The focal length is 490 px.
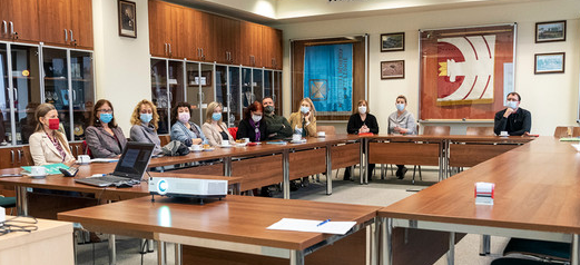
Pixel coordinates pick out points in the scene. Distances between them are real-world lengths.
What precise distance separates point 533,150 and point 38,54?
17.2ft

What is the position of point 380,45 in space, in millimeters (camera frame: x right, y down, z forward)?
(1740, -1692, 9537)

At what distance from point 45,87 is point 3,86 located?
461 millimetres

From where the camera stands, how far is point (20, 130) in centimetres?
523

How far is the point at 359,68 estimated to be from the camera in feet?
31.8

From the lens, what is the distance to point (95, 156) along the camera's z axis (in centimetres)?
469

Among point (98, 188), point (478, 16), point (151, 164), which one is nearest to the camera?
point (98, 188)

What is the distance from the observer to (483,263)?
11.8ft

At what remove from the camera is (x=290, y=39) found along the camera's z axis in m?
10.3

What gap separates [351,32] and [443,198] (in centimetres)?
789

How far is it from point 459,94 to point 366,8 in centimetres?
227

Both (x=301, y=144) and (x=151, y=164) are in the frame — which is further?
(x=301, y=144)

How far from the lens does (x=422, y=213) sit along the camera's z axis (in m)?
1.92

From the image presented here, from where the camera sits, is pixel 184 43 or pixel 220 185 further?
pixel 184 43

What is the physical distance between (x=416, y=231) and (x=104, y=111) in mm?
3568

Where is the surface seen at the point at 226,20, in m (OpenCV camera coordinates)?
(-1.09, -1.92, 8.38)

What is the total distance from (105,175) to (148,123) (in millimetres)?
2029

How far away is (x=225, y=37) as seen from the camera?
836cm

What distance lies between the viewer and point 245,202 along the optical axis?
89.3 inches

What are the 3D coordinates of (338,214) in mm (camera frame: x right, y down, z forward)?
(194, 324, 1970)

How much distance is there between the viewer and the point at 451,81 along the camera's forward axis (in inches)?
354

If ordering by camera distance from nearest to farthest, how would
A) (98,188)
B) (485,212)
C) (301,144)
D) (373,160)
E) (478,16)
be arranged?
(485,212), (98,188), (301,144), (373,160), (478,16)
